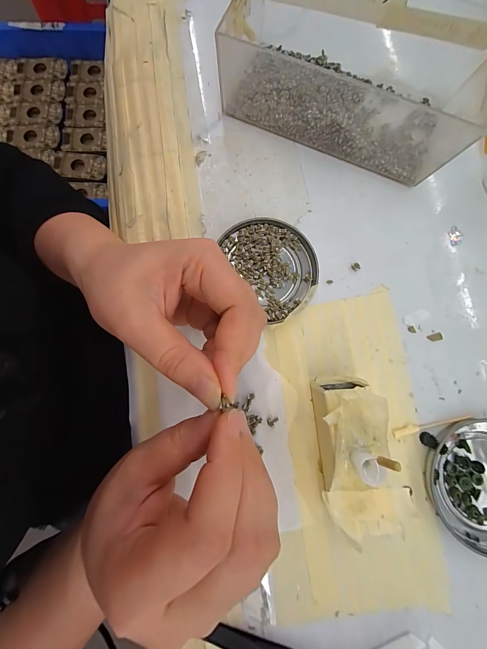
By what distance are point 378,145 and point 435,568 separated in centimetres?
29.7

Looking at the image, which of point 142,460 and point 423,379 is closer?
point 142,460

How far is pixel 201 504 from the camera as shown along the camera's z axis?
0.119 m

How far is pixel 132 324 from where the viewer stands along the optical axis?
14.1 cm

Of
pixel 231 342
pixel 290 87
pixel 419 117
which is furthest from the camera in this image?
pixel 419 117

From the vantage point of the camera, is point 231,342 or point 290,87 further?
point 290,87

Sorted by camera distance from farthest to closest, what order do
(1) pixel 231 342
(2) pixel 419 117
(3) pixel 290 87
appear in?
(2) pixel 419 117
(3) pixel 290 87
(1) pixel 231 342

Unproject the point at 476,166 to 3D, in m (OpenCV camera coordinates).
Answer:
(0.193, -0.136, 0.237)

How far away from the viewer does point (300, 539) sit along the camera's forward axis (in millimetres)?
224

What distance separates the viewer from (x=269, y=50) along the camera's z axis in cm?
21.9

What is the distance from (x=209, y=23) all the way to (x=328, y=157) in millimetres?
401

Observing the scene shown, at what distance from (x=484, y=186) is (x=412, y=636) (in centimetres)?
31.7

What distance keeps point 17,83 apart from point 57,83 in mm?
79

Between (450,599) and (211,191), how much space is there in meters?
0.321

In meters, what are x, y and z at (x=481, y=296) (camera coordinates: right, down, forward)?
(0.180, -0.027, 0.234)

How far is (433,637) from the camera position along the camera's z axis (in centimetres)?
22.6

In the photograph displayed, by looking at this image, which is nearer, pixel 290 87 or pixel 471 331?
pixel 290 87

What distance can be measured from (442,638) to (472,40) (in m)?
0.389

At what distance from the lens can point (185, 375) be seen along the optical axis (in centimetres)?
14.0

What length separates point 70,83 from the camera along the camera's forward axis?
48.4 centimetres

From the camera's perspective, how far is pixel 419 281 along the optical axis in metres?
0.232

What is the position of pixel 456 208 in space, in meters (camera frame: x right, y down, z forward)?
(0.173, -0.099, 0.237)

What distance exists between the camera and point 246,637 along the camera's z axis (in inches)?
8.59
